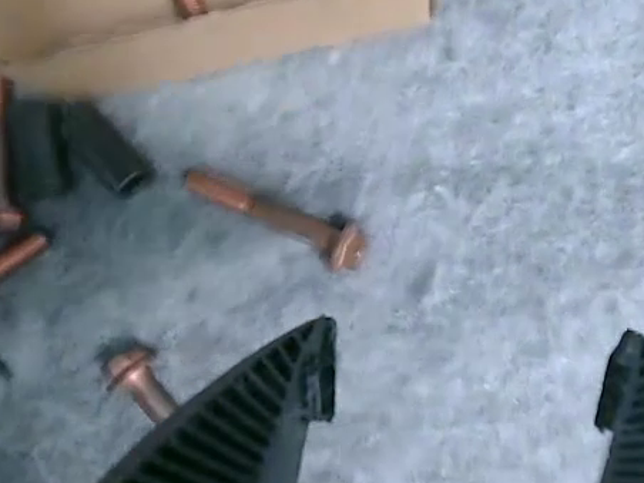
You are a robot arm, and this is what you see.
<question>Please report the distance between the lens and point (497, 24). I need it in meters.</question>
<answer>Around 0.242 meters.</answer>
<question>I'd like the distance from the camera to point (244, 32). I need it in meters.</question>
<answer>Around 0.221 meters.</answer>
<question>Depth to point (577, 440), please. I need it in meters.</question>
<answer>Around 0.230 meters.</answer>
